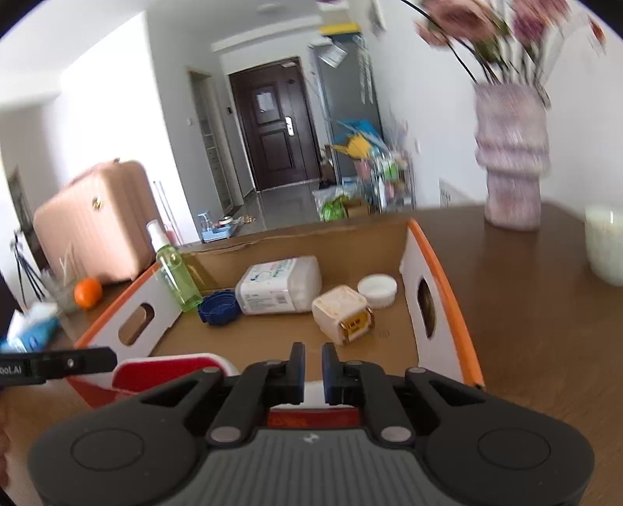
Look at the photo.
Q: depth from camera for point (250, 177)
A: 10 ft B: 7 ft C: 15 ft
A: C
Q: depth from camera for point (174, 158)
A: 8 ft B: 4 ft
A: A
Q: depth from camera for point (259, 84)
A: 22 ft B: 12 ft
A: B
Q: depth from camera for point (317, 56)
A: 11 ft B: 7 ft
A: B
